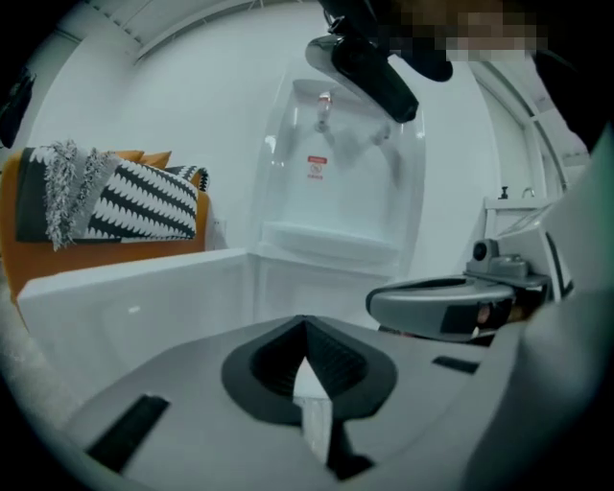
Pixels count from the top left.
1. Between the point at [235, 146] and the point at [371, 186], which is nearer the lens? Tell me briefly.
Pretty sure it's the point at [371, 186].
2. What's the camera's distance to the point at [352, 194] in inches? Tell me briefly.
Looks like 9.5 inches.
3. How far does the camera sit from the point at [186, 323] in inches? Tell me briefly.
Roughly 6.5 inches from the viewpoint.
